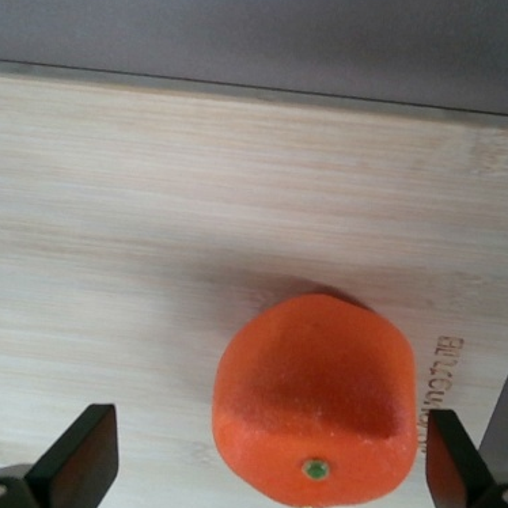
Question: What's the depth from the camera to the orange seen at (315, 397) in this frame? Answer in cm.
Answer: about 15.8cm

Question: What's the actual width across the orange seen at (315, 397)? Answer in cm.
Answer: about 6.7cm

